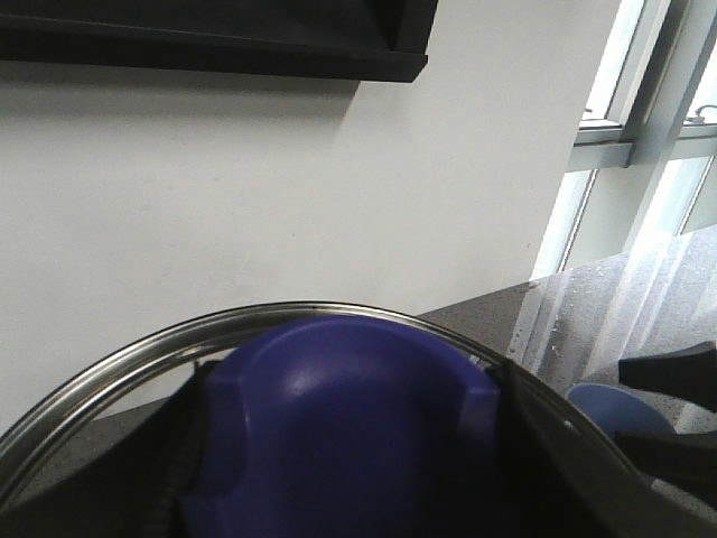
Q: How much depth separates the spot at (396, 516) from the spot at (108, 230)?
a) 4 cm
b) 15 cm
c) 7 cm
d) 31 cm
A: d
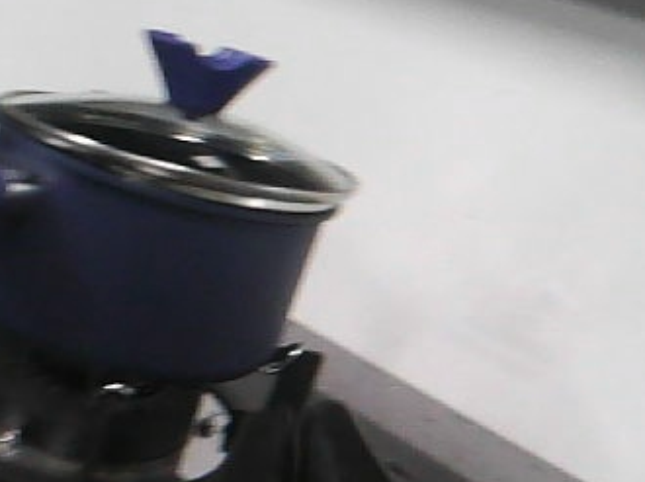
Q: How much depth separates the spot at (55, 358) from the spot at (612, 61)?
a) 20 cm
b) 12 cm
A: a
